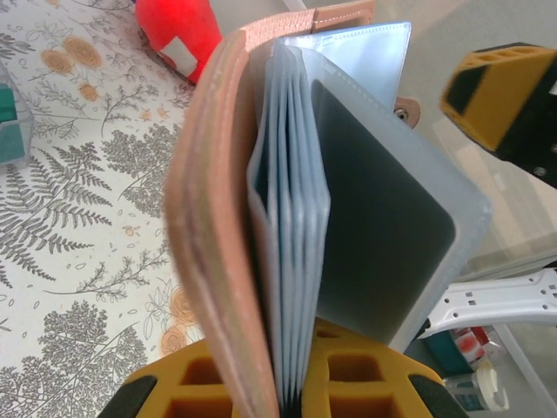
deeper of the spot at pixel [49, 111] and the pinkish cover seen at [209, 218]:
The spot at pixel [49, 111].
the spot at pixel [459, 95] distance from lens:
17.3 cm.
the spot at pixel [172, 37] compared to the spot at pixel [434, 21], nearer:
The spot at pixel [172, 37].
